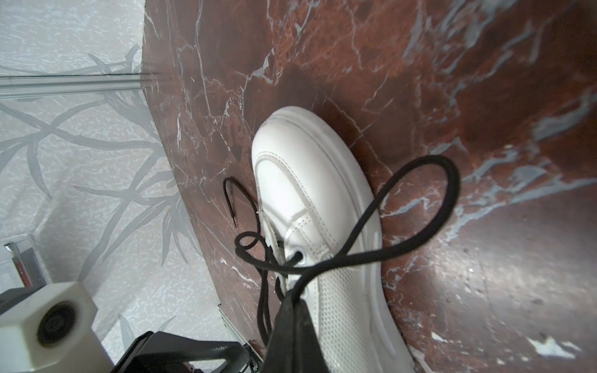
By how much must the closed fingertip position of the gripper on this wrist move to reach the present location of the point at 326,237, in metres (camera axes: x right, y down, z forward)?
(0.020, -0.026, 0.017)

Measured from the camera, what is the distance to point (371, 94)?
0.12 meters

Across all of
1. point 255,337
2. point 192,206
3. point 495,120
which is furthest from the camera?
point 192,206

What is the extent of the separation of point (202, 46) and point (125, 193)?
0.55 meters

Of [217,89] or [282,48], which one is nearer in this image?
[282,48]

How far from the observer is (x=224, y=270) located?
0.50m

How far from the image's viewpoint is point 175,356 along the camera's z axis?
14.5 centimetres

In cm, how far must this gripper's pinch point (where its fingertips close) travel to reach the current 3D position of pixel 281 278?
4.1

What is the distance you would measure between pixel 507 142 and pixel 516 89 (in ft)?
0.06

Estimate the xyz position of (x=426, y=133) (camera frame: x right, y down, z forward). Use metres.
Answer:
(0.066, -0.025, 0.102)

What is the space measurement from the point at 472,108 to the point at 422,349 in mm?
145

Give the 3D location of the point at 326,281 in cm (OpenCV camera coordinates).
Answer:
(1.9, 4.6, 11.2)

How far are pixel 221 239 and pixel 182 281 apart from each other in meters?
0.37

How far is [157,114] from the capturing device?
537 millimetres

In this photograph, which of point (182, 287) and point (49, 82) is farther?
point (182, 287)

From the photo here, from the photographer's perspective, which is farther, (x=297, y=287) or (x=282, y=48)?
(x=282, y=48)

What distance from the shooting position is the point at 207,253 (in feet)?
2.00

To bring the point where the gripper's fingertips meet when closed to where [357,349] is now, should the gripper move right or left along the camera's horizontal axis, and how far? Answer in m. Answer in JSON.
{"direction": "right", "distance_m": 0.038}

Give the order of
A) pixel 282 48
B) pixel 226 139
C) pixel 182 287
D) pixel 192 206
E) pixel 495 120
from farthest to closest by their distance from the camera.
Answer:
1. pixel 182 287
2. pixel 192 206
3. pixel 226 139
4. pixel 282 48
5. pixel 495 120

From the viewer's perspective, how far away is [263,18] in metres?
0.16

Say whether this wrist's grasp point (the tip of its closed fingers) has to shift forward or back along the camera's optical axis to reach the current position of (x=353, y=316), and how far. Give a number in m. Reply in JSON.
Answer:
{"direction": "forward", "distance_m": 0.021}

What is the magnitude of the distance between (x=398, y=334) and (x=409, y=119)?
13.8cm

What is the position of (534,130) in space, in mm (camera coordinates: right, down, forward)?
(88, -20, 76)

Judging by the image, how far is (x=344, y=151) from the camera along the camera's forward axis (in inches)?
4.94

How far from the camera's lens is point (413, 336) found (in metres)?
0.15

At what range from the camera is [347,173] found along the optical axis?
123 millimetres

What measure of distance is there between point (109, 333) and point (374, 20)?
85.3 cm
